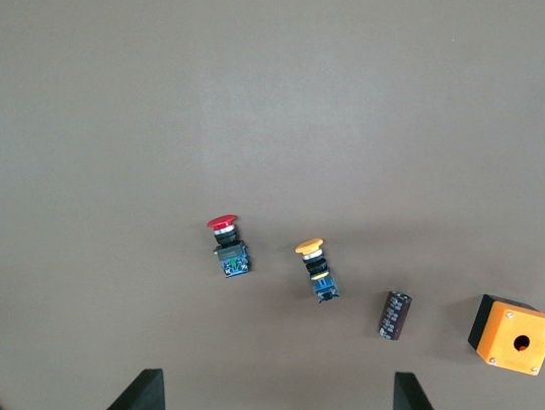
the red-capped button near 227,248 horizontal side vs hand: left
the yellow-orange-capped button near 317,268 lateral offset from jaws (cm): right: 2.6
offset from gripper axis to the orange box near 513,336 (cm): right: 27.3 and down: 10.1
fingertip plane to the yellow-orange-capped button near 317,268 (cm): 35.0
